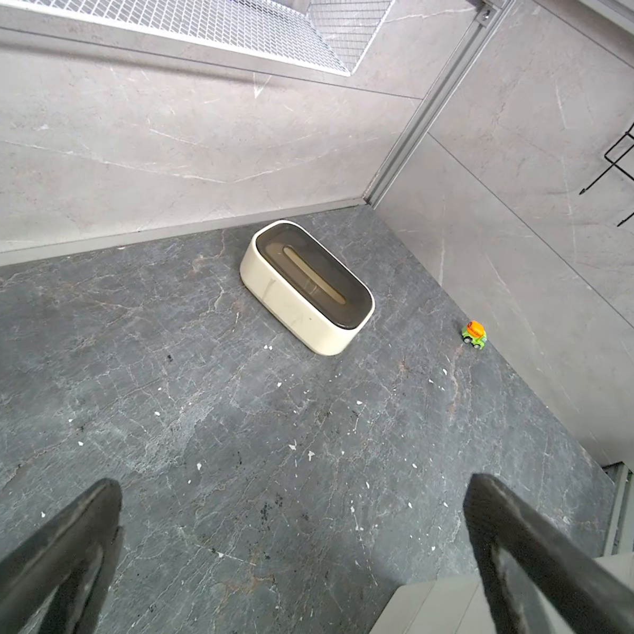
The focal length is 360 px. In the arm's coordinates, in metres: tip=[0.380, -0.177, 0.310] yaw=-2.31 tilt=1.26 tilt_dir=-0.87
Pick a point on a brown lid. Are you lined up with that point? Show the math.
Brown lid: at (308, 286)
Spot straight below the gripper: (163, 612)
Error right in the picture ≈ 0.107 m
Error up in the picture ≈ 0.332 m
Picture right, in the arm's axes = (cos(yaw), sin(yaw)) = (cos(-2.31), sin(-2.31)) = (-0.674, -0.739)
Picture up, in the arm's axes = (-sin(yaw), cos(yaw)) = (0.739, -0.674)
Move = error right × picture right + error up × picture up = 0.107 × (-0.674, -0.739) + 0.332 × (0.739, -0.674) = (0.173, -0.303) m
Target = tip + move = (0.380, -0.177) + (0.173, -0.303) = (0.553, -0.480) m
Length of the move = √(0.173² + (-0.303)²) = 0.349 m
Lined up (within 0.02 m)? 0.349 ≥ 0.02, so no
